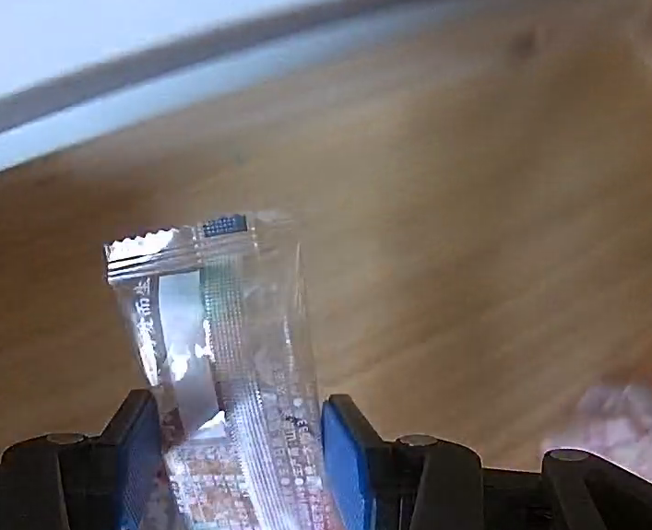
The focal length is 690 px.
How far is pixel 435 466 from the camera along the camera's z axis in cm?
9.4

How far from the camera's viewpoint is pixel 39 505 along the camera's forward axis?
2.98 inches

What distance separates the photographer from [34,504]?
3.00 inches

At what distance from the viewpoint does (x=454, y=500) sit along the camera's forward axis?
8.5 centimetres

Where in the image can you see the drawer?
(419, 150)

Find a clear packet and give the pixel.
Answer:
(224, 362)
